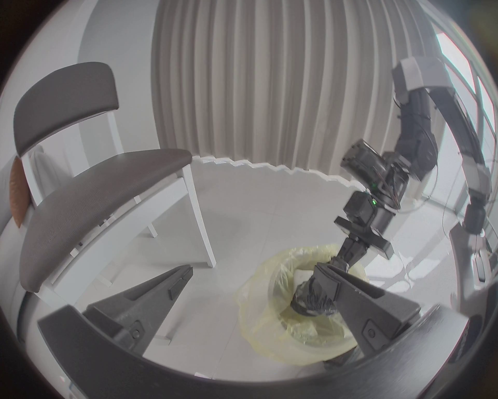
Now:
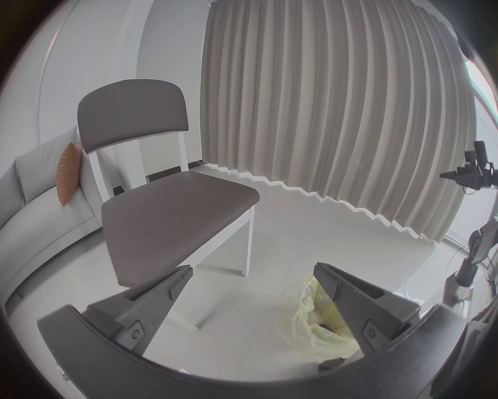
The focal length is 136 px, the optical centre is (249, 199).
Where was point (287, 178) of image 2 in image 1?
[251, 155]
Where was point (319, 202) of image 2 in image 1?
[289, 174]
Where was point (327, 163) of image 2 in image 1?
[292, 132]
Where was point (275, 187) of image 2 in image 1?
[241, 166]
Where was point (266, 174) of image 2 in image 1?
[229, 154]
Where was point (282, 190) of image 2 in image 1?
[248, 169]
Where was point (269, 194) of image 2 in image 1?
[234, 174]
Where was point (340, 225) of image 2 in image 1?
[315, 194]
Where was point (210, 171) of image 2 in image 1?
hidden
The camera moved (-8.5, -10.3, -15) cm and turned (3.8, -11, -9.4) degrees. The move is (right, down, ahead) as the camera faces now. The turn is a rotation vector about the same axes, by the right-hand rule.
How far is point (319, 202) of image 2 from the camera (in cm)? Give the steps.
Match in image 1: (289, 174)
Lens distortion: too large to triangulate
Depth by eye ≈ 141.2 cm
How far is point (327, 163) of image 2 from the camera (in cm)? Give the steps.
Match in image 1: (292, 132)
Lens distortion: too large to triangulate
Depth by eye ≈ 132.0 cm
